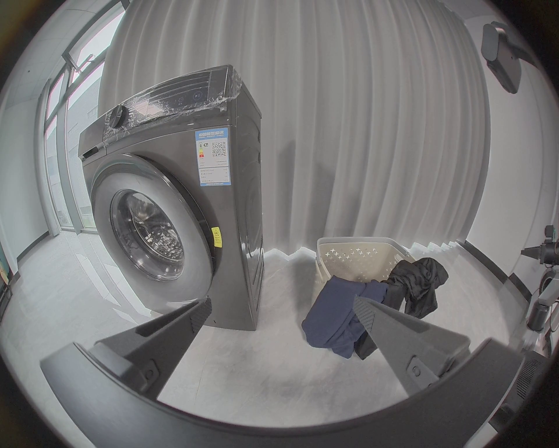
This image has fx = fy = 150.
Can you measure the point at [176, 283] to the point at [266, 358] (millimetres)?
429mm.
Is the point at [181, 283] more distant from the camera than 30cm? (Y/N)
Y.
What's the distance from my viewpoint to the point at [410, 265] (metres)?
0.393m.
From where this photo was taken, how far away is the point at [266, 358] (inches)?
18.2in.
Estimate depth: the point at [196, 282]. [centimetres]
36.3cm.
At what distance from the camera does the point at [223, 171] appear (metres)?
0.277m.
